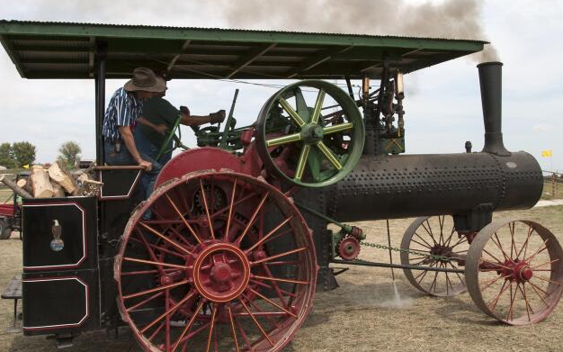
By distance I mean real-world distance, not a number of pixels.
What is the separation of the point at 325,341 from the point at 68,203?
7.97ft

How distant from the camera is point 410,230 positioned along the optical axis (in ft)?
22.8

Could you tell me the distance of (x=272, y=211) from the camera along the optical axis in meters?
4.83

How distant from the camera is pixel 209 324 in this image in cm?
422

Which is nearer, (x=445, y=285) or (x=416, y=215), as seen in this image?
(x=416, y=215)

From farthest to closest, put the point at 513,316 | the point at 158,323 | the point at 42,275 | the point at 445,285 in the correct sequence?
the point at 445,285, the point at 513,316, the point at 158,323, the point at 42,275

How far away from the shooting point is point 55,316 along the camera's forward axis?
3899 mm

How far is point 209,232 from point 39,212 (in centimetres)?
122

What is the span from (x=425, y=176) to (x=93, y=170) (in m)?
3.15

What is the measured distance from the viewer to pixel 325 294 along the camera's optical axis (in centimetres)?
683

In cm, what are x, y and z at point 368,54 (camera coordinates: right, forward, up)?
(82, 535, 115)

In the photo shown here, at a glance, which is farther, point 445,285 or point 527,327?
point 445,285

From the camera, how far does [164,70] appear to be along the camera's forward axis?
5.49m

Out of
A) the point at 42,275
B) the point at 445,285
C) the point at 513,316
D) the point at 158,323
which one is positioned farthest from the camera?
the point at 445,285

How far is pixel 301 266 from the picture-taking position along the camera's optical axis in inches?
180

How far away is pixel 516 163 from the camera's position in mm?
6028

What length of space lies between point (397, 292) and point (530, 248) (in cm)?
459

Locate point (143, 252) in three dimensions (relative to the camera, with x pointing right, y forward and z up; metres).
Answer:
(-1.06, 4.31, -0.58)

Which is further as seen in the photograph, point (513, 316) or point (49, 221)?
point (513, 316)

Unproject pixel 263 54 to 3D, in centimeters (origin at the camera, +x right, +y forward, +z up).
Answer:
(-16, 522, 112)

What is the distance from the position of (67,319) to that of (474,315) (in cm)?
394

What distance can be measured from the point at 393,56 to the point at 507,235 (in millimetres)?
8667

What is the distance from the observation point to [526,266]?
5.54 m
